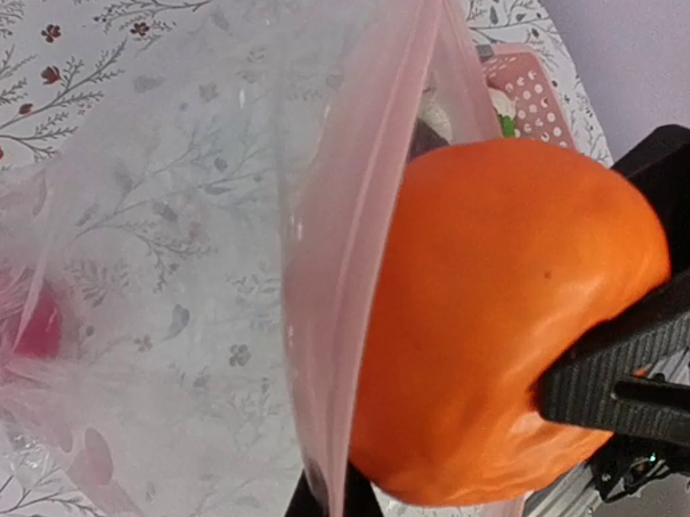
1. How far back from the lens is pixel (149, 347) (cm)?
28.5
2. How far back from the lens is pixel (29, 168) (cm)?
26.2
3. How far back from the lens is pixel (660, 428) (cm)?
7.6
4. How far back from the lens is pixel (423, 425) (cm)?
7.6
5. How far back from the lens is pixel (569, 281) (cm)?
6.8
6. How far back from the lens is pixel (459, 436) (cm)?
7.3
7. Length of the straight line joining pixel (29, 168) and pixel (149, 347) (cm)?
15.4
